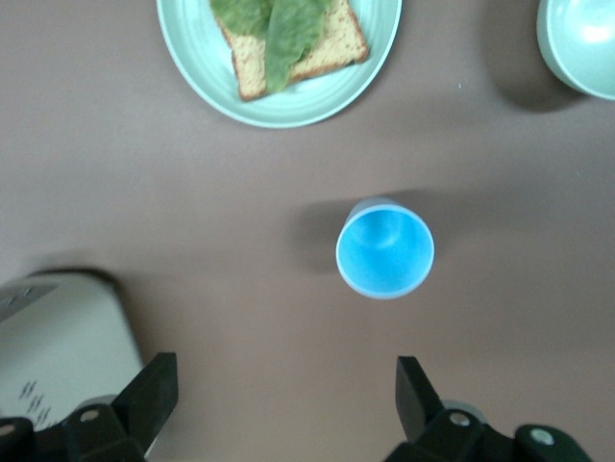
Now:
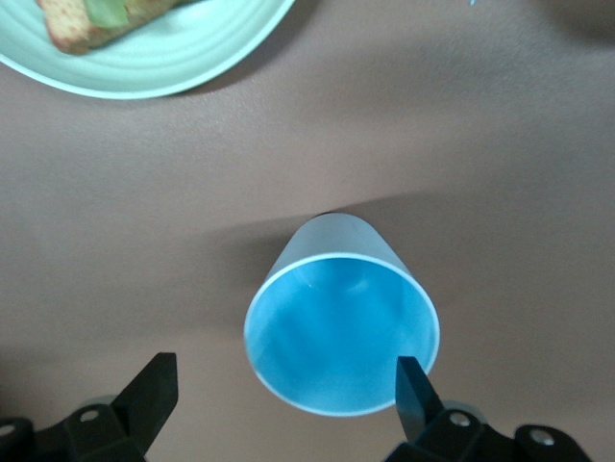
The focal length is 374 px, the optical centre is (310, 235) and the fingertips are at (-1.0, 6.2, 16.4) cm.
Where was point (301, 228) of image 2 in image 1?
[358, 204]
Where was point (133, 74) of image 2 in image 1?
[273, 113]
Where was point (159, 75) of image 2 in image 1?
[289, 115]
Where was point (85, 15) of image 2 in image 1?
[261, 85]
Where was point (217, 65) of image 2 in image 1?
[325, 112]
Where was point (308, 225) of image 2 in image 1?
[363, 202]
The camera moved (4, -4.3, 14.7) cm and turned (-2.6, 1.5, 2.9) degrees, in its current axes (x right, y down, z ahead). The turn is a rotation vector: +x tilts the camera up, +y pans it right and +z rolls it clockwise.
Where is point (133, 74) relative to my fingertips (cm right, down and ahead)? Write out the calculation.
Match in image 1: (273, 113)
Lens distortion: small
Without the rotation = (273, 113) rotated by (2.6, -1.5, -2.9) degrees = (256, 96)
Parallax in x = 256 - 133 = 123 px
Pixels from centre = 256 - 310 = -54 px
Depth = (focal length * move right - pixels from centre * move ahead) / parallax = (374 * 4 - (-54) * 14.7) / 123 = (1496 - (-793.8)) / 123 = 2289.8 / 123 = 18.6 cm
Right of the camera = (x - centre x) * depth / focal length = (133 - 310) * 18.6 / 374 = -8.8 cm
Down from the camera = (y - centre y) * depth / focal length = (74 - 235) * 18.6 / 374 = -8.0 cm
From the fingertips = (right, down, depth) - fingertips = (-8.8, -8.0, 18.6) - (-1.0, 6.2, 16.4) = (-7.8, -14.2, 2.2) cm
Between the fingers? no
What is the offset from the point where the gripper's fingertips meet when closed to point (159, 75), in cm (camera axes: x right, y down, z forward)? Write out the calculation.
Match in image 1: (289, 115)
Lens distortion: small
Without the rotation = (289, 115) rotated by (2.6, -1.5, -2.9) degrees = (272, 97)
Parallax in x = 272 - 159 = 113 px
Pixels from centre = 272 - 310 = -38 px
Depth = (focal length * move right - pixels from centre * move ahead) / parallax = (374 * 4 - (-38) * 14.7) / 113 = (1496 - (-558.6)) / 113 = 2054.6 / 113 = 18.2 cm
Right of the camera = (x - centre x) * depth / focal length = (159 - 310) * 18.2 / 374 = -7.3 cm
Down from the camera = (y - centre y) * depth / focal length = (75 - 235) * 18.2 / 374 = -7.8 cm
From the fingertips = (right, down, depth) - fingertips = (-7.3, -7.8, 18.2) - (-1.0, 6.2, 16.4) = (-6.3, -14.0, 1.8) cm
Between the fingers? no
